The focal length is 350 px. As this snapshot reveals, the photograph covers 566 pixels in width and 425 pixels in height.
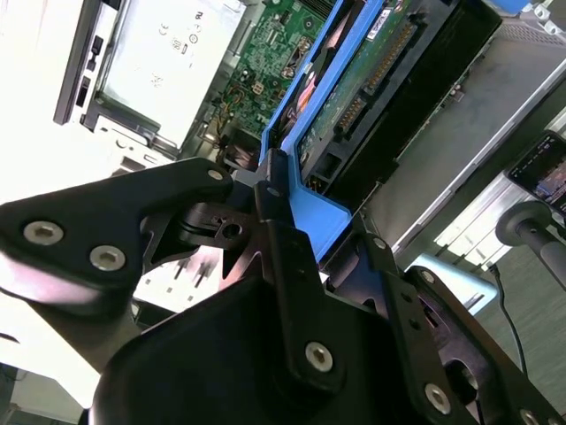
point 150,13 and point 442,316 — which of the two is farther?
point 150,13

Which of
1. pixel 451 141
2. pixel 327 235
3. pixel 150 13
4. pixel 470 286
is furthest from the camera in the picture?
pixel 470 286

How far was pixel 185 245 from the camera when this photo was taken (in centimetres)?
10.6

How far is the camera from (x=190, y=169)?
0.350ft

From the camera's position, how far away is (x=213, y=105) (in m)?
0.433

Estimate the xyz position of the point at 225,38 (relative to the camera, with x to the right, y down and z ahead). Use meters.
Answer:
(-0.044, -0.133, 0.270)

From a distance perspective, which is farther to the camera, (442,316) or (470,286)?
(470,286)

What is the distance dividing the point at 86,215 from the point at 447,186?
0.323 meters

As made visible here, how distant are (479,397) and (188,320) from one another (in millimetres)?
77

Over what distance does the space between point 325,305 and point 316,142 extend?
0.085m

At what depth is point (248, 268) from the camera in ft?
0.320

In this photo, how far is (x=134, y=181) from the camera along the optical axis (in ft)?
0.297

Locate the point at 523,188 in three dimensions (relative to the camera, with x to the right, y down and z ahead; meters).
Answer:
(0.349, -0.032, 0.500)

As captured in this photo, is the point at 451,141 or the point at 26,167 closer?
the point at 451,141

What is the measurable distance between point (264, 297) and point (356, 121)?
79mm

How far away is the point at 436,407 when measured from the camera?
0.068 m

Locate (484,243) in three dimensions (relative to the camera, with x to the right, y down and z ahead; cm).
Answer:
(32.9, 5.3, 56.6)

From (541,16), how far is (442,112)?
6.59 inches

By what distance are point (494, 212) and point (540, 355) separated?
208.3 centimetres

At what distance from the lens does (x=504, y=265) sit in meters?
1.667

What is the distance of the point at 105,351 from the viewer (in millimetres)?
64

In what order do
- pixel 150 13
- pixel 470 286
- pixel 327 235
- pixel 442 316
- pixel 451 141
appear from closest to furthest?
pixel 442 316 < pixel 327 235 < pixel 150 13 < pixel 451 141 < pixel 470 286

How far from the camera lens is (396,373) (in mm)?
74
